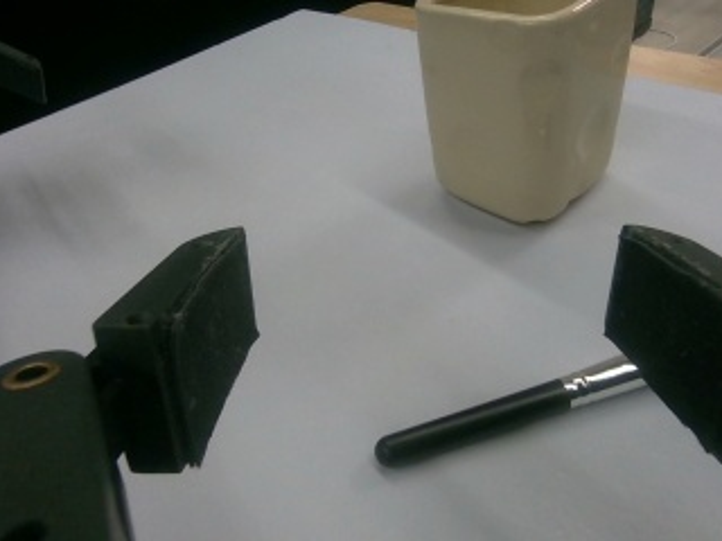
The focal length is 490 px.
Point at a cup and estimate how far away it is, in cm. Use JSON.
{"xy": [526, 102], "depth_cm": 21.4}
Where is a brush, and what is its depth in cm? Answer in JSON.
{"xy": [506, 413], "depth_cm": 18.0}
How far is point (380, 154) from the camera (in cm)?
34.6
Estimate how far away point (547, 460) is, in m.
0.173
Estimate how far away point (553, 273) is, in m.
0.237
